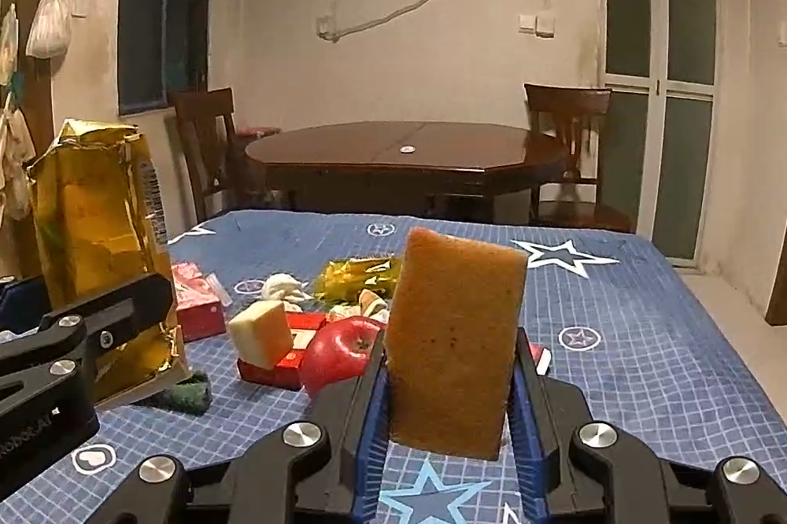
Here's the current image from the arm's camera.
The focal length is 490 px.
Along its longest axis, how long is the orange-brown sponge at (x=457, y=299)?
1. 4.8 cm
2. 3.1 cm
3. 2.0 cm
1. 4.8 cm

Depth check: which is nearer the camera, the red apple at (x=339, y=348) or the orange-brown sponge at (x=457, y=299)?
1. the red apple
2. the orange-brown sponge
2. the orange-brown sponge

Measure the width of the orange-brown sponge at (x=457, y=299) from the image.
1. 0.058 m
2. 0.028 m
2. 0.028 m

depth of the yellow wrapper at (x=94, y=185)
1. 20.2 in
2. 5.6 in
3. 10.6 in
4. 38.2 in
2. 5.6 in

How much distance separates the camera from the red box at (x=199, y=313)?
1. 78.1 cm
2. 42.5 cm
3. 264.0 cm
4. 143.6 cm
2. 42.5 cm

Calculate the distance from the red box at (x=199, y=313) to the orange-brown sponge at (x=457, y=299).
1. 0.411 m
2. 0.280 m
1. 0.411 m

